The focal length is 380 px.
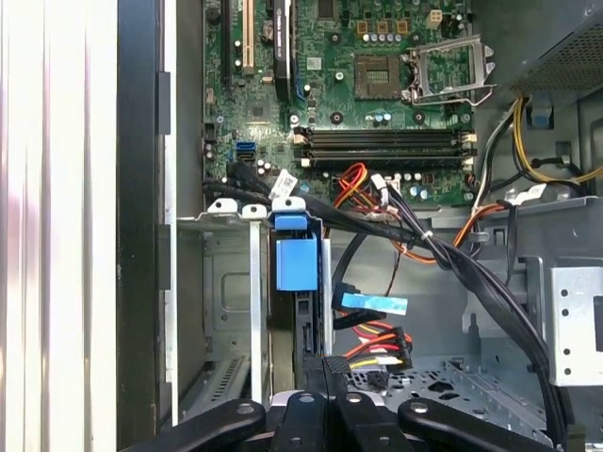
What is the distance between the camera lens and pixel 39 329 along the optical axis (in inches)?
13.58

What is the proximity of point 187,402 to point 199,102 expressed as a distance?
239 millimetres

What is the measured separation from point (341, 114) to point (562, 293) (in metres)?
0.223

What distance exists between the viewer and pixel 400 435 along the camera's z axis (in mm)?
88

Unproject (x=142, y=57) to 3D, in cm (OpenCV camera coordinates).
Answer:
(-7.5, -8.3, 17.9)

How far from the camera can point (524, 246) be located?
0.871ft

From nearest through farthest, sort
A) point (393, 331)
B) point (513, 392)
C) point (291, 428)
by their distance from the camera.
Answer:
1. point (291, 428)
2. point (393, 331)
3. point (513, 392)

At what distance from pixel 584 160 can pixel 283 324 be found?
33.6 centimetres

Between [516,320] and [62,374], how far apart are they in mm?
380

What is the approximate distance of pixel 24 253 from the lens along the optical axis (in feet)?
1.140

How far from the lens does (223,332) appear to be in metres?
0.342

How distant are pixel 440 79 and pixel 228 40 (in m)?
0.195

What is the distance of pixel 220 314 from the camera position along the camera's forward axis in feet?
1.123

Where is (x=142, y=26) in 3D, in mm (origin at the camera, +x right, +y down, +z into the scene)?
(-76, -99, 179)

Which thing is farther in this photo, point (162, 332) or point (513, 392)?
point (513, 392)

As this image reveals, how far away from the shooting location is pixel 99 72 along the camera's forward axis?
0.356m

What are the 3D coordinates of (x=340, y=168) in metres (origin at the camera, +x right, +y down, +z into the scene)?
(0.036, -0.054, 0.328)

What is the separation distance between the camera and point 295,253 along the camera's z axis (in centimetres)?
19.3

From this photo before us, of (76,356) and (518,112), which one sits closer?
(518,112)

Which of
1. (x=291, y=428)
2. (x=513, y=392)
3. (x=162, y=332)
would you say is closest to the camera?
(x=291, y=428)

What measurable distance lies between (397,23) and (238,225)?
0.802ft

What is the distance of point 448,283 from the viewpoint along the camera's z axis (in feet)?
1.149
